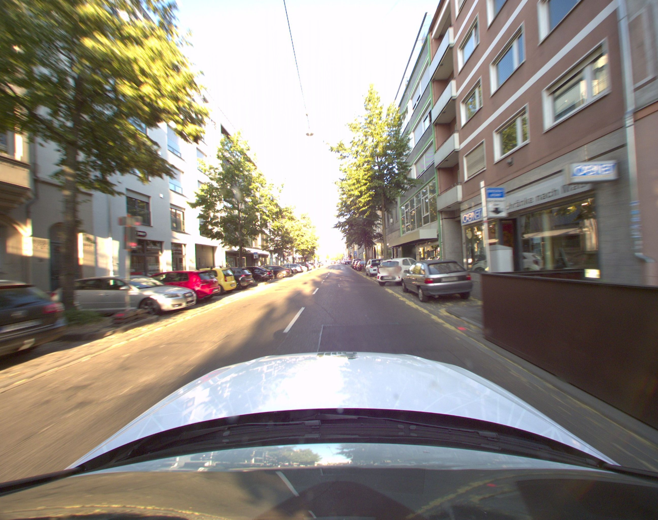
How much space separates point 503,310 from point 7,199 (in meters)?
15.7

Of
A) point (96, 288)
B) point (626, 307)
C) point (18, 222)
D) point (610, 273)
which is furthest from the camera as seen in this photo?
point (18, 222)

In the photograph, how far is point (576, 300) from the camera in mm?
2744

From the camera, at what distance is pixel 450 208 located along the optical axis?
15254 millimetres

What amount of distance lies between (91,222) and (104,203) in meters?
1.37

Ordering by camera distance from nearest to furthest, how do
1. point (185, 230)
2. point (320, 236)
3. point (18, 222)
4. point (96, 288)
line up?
point (96, 288) < point (18, 222) < point (185, 230) < point (320, 236)

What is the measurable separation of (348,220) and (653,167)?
80.4 feet

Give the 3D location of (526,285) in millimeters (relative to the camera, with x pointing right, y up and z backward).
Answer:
(2728, -374, -3488)

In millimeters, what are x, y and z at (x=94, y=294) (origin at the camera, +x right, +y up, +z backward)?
(-7808, -1161, -8029)

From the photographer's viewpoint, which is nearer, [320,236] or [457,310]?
[457,310]

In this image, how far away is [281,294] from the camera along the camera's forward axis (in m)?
12.1

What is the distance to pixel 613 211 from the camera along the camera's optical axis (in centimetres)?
611

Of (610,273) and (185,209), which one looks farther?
(185,209)

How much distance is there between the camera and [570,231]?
10.8 m

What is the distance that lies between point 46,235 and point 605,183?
19.5 meters

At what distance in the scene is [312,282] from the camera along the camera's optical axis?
18.7m

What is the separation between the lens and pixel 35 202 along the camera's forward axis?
10074 mm

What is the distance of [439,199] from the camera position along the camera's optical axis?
15.7 m

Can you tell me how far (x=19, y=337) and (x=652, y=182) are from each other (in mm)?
12656

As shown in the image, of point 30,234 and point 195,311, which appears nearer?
point 195,311

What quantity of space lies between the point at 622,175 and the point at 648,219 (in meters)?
1.18

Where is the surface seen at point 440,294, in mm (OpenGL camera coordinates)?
(3578, -1186, -8280)

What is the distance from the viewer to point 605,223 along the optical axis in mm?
6323
